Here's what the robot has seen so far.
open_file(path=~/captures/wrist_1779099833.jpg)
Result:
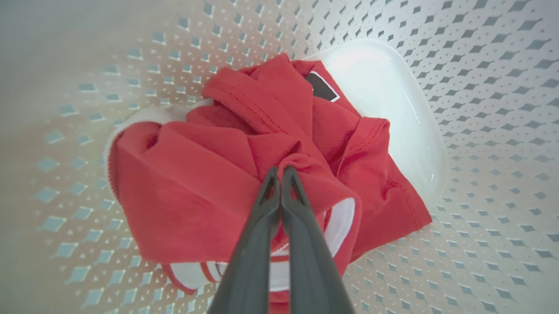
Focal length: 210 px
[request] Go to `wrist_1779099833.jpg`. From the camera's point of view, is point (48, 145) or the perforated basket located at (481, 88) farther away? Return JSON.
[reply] {"estimate": "perforated basket located at (481, 88)"}
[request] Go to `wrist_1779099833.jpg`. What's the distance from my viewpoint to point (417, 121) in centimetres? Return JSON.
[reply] {"estimate_cm": 22.3}
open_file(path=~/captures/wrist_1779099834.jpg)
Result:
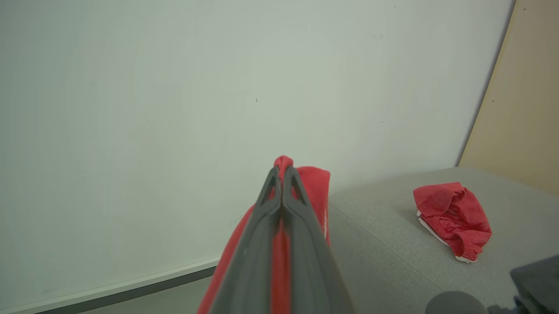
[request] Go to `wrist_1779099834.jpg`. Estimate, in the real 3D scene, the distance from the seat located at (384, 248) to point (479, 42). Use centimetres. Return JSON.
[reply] {"estimate_cm": 120.0}
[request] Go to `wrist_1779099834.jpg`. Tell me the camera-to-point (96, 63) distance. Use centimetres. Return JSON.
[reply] {"estimate_cm": 41.0}
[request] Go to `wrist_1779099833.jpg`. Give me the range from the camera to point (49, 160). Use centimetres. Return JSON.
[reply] {"estimate_cm": 8.6}
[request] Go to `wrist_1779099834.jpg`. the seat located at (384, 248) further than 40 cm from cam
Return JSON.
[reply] {"estimate": true}
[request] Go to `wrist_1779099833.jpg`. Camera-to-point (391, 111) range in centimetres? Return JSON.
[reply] {"estimate_cm": 22.7}
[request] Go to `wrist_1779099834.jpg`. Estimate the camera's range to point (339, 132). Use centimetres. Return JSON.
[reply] {"estimate_cm": 79.3}
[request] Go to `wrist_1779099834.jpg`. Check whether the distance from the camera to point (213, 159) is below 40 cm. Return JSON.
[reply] {"estimate": false}
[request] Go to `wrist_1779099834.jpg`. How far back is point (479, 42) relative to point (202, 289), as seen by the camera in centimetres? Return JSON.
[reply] {"estimate_cm": 32.3}
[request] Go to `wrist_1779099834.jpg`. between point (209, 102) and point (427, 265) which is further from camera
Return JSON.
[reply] {"estimate": "point (209, 102)"}
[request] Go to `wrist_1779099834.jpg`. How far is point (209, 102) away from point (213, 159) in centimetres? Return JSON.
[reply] {"estimate_cm": 15.8}
